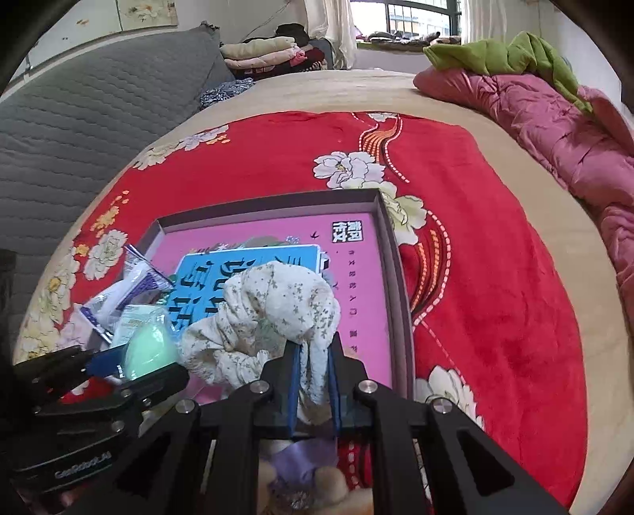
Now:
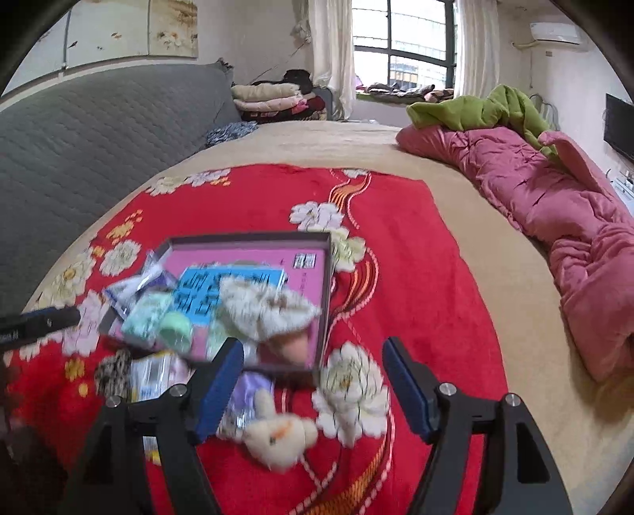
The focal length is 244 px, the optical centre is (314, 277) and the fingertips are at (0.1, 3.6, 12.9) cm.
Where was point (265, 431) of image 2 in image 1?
out of view
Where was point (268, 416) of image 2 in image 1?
[336, 499]
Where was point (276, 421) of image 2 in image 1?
[346, 505]
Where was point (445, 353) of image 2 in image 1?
[537, 356]
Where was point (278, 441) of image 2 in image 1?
out of view
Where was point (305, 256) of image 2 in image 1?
[347, 224]
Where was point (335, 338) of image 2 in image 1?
[418, 357]
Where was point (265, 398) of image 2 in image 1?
[330, 475]
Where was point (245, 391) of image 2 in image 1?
[299, 473]
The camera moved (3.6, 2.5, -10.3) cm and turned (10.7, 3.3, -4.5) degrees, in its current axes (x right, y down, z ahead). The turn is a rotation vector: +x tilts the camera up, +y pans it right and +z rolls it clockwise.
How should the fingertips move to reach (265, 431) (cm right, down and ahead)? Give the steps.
In image 1: out of view, so can't triangulate
Estimated depth: about 15.6 cm
Right of the camera: about -3.7 cm
Down from the camera: about 11.8 cm
Offset = (right, down, depth) - fingertips = (-3.7, 11.8, 15.6) - (0.1, 3.6, 12.9) = (-3.8, 8.2, 2.7) cm
Would closing now pinch that exact spot? no
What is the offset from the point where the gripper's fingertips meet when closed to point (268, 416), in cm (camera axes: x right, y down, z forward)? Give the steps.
In image 1: (336, 499)
Lens distortion: too large to triangulate
Estimated depth: about 17.1 cm
Right of the camera: about -3.8 cm
Down from the camera: about 11.3 cm
Offset = (right, down, depth) - fingertips = (-3.8, 11.3, 17.1) - (0.1, 3.6, 12.9) = (-3.9, 7.7, 4.2) cm
Would closing now pinch that exact spot? no
